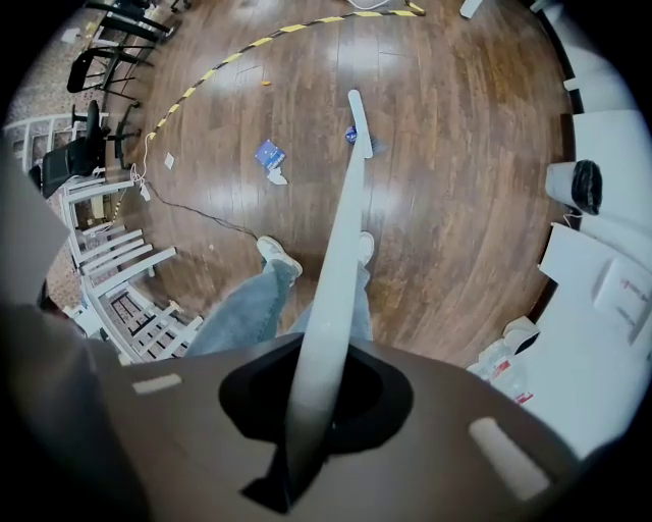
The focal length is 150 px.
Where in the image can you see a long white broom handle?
[342,233]

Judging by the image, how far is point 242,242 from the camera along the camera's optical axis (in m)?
0.786

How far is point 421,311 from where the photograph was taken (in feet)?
2.412

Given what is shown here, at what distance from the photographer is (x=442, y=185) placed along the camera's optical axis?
487 mm

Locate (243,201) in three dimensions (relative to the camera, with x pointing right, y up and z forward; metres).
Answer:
(-0.389, 0.278, 0.690)

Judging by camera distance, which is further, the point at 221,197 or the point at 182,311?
the point at 182,311

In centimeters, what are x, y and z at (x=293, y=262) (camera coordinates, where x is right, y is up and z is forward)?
(-14.1, -2.5, 74.8)

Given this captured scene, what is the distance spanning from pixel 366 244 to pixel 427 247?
27.9 centimetres

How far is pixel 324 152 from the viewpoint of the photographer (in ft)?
1.765

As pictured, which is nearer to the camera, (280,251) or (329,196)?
(329,196)

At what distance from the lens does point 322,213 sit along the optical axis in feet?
2.105

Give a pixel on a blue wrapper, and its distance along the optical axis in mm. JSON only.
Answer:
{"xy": [269, 154], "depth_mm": 576}

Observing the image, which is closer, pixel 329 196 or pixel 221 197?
pixel 329 196

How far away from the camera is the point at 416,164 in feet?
1.587

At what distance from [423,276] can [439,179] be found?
0.436 m

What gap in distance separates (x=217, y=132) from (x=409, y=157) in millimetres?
910

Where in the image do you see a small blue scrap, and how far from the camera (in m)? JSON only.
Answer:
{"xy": [351, 134], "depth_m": 0.480}

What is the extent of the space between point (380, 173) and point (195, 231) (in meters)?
1.122

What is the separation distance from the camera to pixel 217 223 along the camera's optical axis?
2.547 feet

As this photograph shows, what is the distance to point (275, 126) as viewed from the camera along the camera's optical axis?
523 millimetres
